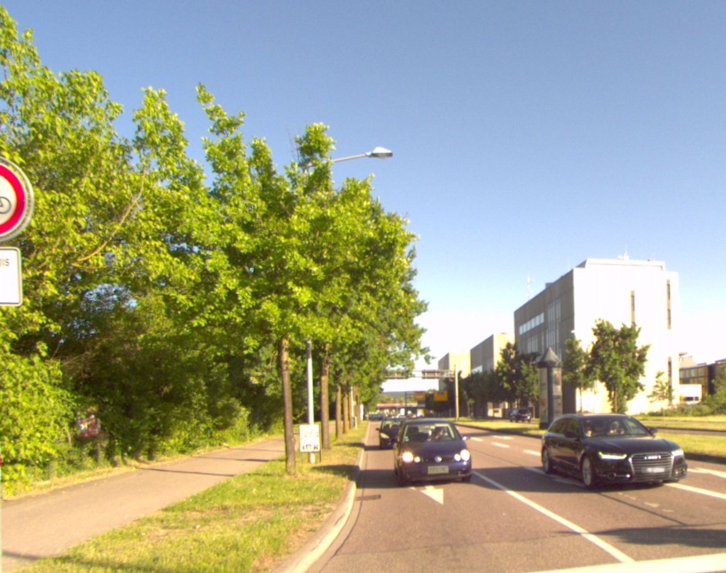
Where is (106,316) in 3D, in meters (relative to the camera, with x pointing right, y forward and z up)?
(-5.42, 14.67, -0.88)

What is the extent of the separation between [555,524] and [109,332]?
13.3m

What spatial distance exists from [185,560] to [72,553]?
192cm

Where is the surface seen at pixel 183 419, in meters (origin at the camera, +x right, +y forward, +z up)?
(-5.84, 20.77, -4.63)

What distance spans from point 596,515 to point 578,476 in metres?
2.48

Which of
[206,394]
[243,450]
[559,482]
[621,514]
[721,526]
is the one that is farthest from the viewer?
[243,450]

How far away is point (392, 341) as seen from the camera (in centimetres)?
4024

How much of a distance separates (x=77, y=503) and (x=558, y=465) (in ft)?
30.6

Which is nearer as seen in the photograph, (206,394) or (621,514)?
(621,514)

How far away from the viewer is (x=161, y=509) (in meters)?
10.5

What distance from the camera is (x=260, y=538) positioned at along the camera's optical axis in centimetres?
716

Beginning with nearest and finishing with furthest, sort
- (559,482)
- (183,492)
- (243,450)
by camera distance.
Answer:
(559,482), (183,492), (243,450)

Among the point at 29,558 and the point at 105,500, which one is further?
the point at 105,500

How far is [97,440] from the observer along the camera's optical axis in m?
16.8

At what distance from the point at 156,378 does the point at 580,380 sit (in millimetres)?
50445

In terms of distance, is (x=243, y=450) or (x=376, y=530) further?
(x=243, y=450)

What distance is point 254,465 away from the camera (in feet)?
60.5

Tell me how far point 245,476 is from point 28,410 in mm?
4765

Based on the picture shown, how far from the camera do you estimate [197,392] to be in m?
21.7

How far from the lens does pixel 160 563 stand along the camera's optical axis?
20.6 feet

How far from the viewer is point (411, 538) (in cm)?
716

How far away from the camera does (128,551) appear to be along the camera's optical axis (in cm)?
716

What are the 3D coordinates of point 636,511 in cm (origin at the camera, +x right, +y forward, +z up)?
(424, 762, -342)
